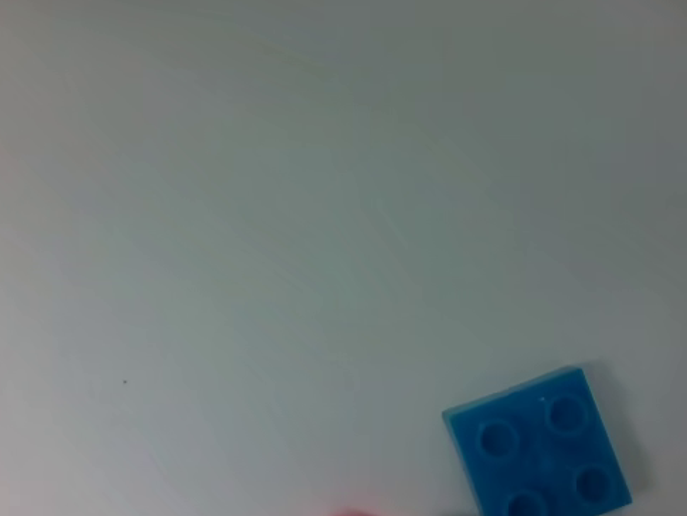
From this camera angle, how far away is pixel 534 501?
0.181m

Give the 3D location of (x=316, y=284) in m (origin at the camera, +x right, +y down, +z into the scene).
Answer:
(-0.006, 0.006, 0.194)

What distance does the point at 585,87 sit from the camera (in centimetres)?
20.0

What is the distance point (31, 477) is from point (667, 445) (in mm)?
141

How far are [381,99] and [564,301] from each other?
0.203 ft

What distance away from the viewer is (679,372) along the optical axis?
0.195 meters

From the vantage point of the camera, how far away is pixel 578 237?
0.197 metres

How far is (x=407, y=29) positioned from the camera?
0.655ft

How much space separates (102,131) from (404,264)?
7.5 cm

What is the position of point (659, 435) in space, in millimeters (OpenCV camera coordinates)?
(71, 40, 193)

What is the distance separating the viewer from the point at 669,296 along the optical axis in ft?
0.643

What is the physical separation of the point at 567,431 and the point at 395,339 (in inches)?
1.64

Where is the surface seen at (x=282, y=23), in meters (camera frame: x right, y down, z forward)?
(-0.014, -0.054, 0.199)

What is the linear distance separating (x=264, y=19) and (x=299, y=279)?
2.38 inches

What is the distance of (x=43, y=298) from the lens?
7.56 inches

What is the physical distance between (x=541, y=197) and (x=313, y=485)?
0.083 meters

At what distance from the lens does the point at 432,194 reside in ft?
0.645

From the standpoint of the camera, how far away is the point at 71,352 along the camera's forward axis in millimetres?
191
